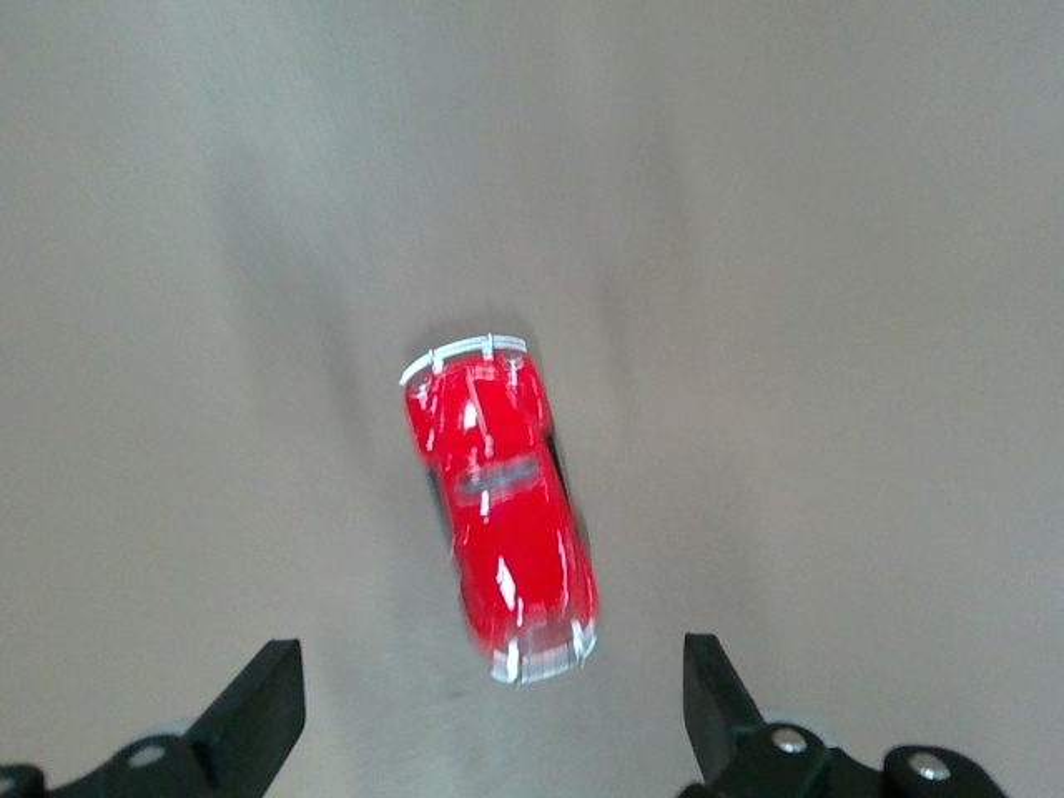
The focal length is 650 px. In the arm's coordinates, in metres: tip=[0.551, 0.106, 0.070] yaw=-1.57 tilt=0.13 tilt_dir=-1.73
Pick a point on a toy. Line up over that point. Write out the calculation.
Toy: at (477, 411)
Spot straight below the gripper: (487, 581)
Error right in the image ≈ -0.002 m
Error up in the image ≈ 0.056 m
Image right, in the arm's axes = (cos(yaw), sin(yaw)) = (cos(-1.57), sin(-1.57)) = (0.001, -1.000)
Image up, in the arm's axes = (-sin(yaw), cos(yaw)) = (1.000, 0.001)
Move = error right * image right + error up * image up = -0.002 * (0.001, -1.000) + 0.056 * (1.000, 0.001) = (0.056, 0.002) m
Goal = tip + move = (0.551, 0.106) + (0.056, 0.002) = (0.607, 0.108) m
Length of the move = sqrt(0.056^2 + 0.002^2) = 0.056 m
Lined up to begin with (within 0.02 m)? 0.056 >= 0.02, so no
